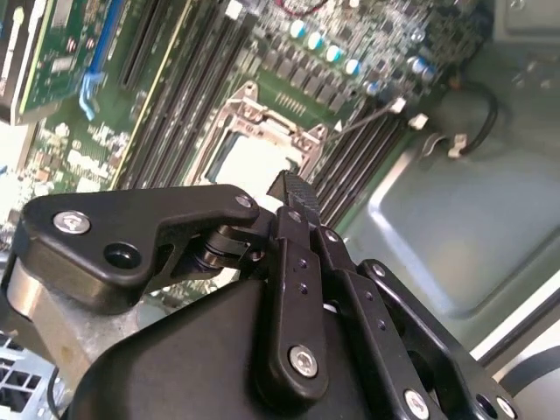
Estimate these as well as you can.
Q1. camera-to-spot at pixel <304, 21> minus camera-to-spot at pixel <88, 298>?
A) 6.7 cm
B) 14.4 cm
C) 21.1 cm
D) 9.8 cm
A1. B

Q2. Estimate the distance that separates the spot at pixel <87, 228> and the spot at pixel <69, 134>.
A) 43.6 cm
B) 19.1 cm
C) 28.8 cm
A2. B

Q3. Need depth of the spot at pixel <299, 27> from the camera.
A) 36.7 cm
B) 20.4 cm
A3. B

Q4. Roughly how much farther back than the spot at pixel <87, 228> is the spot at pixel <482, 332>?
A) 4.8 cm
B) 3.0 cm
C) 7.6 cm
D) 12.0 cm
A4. C

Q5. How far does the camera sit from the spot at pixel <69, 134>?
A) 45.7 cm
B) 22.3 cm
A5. B

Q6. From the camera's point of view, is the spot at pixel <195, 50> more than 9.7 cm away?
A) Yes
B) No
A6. A

